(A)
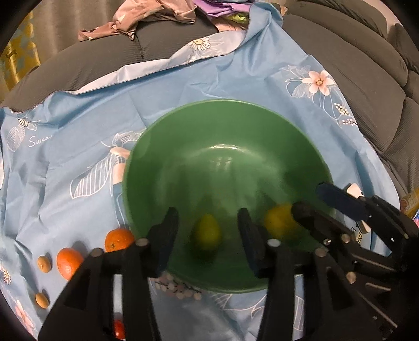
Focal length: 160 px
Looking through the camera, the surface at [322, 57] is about 36.8 cm away.
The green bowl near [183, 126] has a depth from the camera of 19.3 cm.
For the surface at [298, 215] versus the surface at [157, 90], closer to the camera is the surface at [298, 215].
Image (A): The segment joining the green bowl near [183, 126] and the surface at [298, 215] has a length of 16.0 cm.
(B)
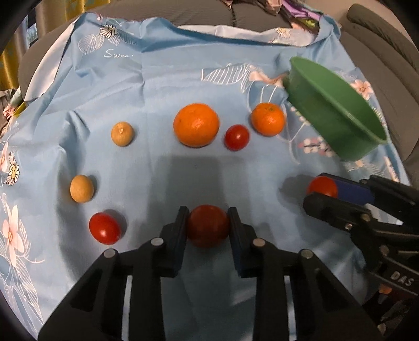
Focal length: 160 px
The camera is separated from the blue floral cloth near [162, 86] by 18.7 cm.
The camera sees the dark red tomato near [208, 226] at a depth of 9.7 cm.
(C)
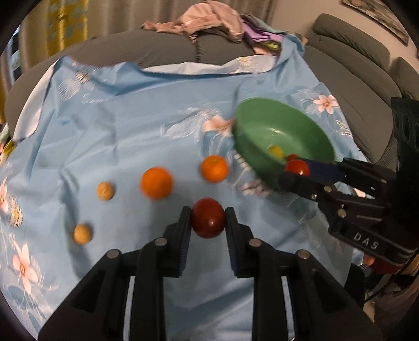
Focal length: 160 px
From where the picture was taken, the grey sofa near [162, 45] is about 39.5 cm away.
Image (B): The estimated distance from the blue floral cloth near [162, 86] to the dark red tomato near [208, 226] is 18.4 cm.
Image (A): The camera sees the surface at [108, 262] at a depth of 5.8 cm.
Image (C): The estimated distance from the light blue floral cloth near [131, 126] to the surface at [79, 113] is 20.1 cm.
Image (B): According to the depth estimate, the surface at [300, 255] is 6.3 cm from the camera.
